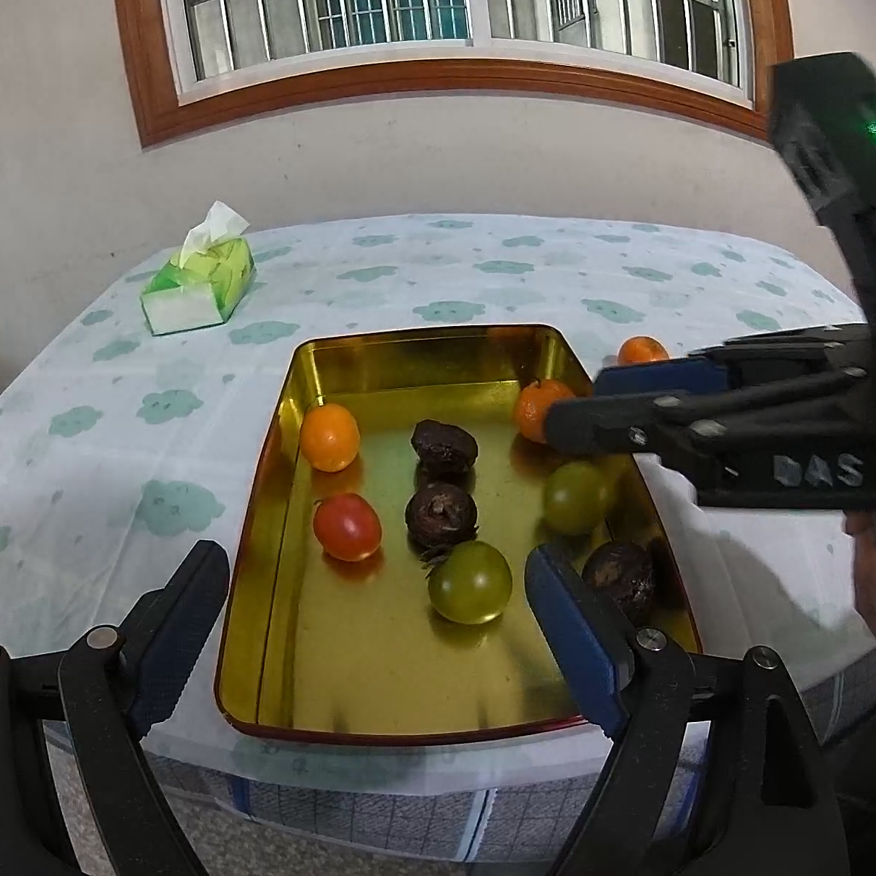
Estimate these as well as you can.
Verify: width of the red tomato > 6 centimeters? True or false?
Answer: False
Quick check: width of the orange at 330,436?
Answer: Approximately 3.4 centimeters
Which is the closer of the two, the orange at 330,436 or the gold tin tray?
Answer: The gold tin tray
